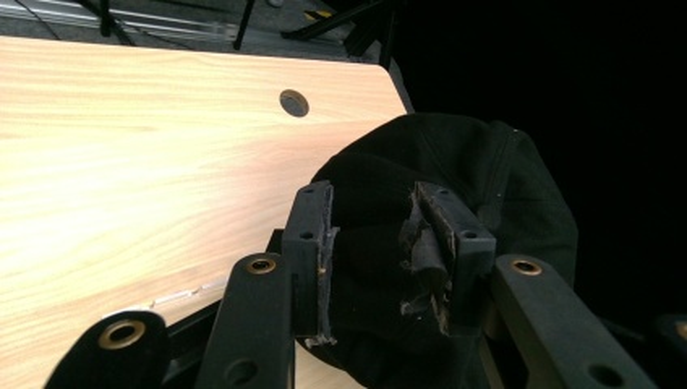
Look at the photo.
> How much is the distance from the spot at pixel (294, 258) to the worktop @ (122, 162)?
a. 38 cm
b. 23 cm
a
> Between the spot at pixel (271, 88) and the worktop @ (122, 162), which is at greater depth?
a. the spot at pixel (271, 88)
b. the worktop @ (122, 162)
a
> Looking at this photo, what's the depth of the spot at pixel (23, 83)?
a. 17 cm
b. 35 cm
b
> Estimate depth: the spot at pixel (472, 226).
a. 8 cm
b. 4 cm
c. 31 cm
d. 16 cm
a
> Camera-to-spot at pixel (294, 258) range?
a. 8 cm
b. 5 cm
a
> Who's farther from the camera here, the spot at pixel (260, 368) or the spot at pixel (54, 307)?
a. the spot at pixel (54, 307)
b. the spot at pixel (260, 368)
a
> Tell me if the spot at pixel (89, 76) is nearer to the camera than 30 cm.
a. Yes
b. No
b
> What distance separates the spot at pixel (23, 83) from the spot at pixel (89, 76)?
a. 11 cm
b. 6 cm
c. 3 cm
d. 2 cm
b
